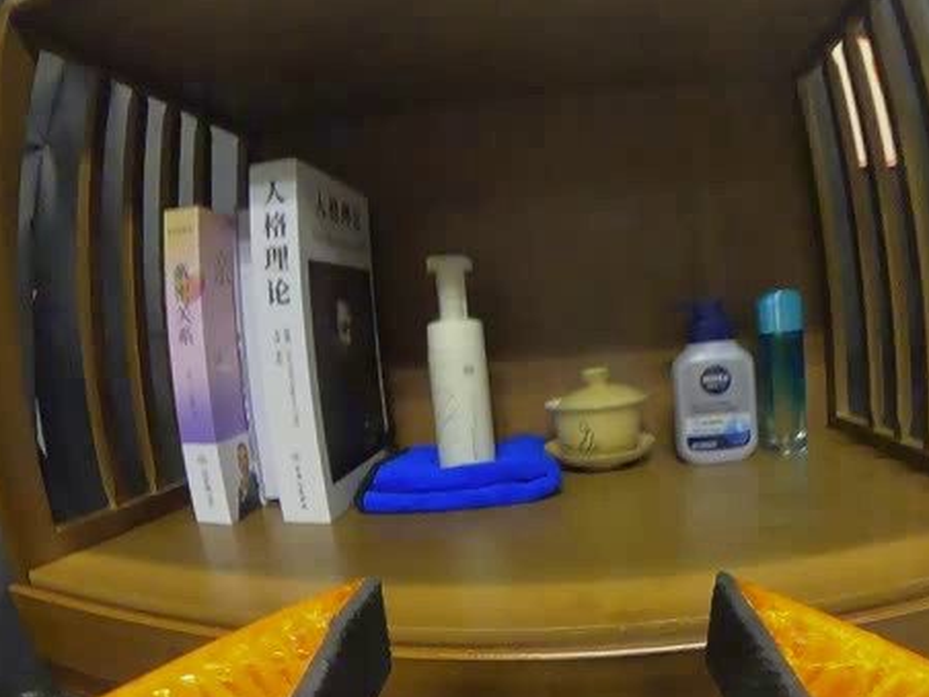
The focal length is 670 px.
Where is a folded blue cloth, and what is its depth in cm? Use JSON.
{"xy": [463, 475], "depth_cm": 43.1}
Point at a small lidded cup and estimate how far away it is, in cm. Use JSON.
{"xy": [599, 418], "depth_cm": 48.9}
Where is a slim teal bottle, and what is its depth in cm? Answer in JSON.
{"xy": [782, 369], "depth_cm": 49.8}
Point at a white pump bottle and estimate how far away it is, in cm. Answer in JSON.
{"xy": [459, 369], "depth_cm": 49.0}
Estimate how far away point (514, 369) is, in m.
0.592
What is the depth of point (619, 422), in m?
0.494
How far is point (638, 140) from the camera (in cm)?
59.4
